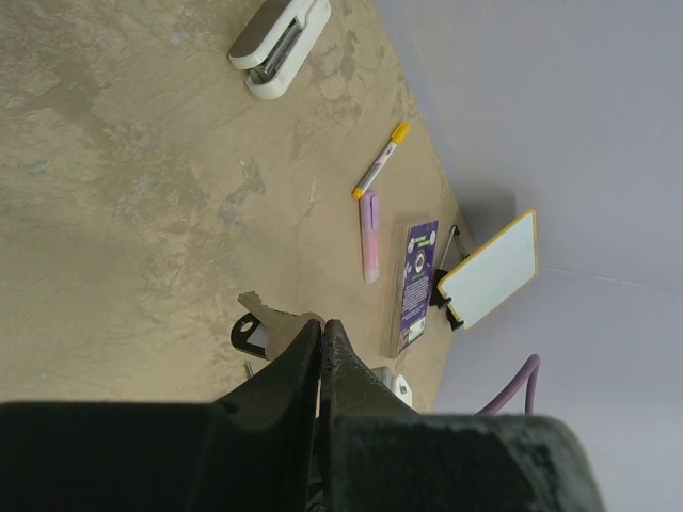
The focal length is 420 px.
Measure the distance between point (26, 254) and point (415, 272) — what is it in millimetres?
494

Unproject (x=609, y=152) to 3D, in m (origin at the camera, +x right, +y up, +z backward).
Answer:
(0.348, 0.143, -0.544)

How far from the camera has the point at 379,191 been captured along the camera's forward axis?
522mm

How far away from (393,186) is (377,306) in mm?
168

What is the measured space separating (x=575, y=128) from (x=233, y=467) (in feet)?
1.982

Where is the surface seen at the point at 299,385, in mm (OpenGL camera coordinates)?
(-10, -26, -87)

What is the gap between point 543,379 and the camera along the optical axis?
89.6 centimetres

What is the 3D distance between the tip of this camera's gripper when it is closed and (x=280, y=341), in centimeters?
1.8

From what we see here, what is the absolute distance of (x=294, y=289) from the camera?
0.411 m

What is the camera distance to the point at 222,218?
31.7 centimetres

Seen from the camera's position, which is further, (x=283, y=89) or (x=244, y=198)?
(x=244, y=198)

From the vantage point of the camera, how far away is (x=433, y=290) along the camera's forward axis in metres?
0.753

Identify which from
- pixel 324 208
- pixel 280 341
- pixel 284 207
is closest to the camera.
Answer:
pixel 280 341

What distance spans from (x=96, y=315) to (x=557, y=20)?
0.467 metres

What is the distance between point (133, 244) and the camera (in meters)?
0.260

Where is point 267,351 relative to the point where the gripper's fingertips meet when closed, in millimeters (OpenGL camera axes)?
(-22, -9, -7)

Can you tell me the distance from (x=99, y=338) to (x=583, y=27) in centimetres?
48.8

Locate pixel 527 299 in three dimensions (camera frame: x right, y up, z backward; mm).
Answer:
(426, -93, -974)

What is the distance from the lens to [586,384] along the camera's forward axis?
86.0cm

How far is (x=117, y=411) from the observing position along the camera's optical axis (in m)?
0.032

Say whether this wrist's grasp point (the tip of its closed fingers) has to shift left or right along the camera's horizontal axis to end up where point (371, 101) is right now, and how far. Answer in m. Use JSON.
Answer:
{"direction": "right", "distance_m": 0.036}

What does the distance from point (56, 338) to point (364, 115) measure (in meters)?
0.357

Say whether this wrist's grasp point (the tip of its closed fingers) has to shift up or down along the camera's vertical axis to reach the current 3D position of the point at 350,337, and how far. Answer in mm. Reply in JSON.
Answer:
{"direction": "down", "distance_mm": 75}

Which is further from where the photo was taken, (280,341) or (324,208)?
(324,208)

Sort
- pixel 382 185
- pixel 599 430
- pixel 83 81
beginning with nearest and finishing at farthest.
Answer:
pixel 83 81, pixel 382 185, pixel 599 430

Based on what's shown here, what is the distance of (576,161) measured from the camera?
0.585m

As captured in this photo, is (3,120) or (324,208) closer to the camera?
(3,120)
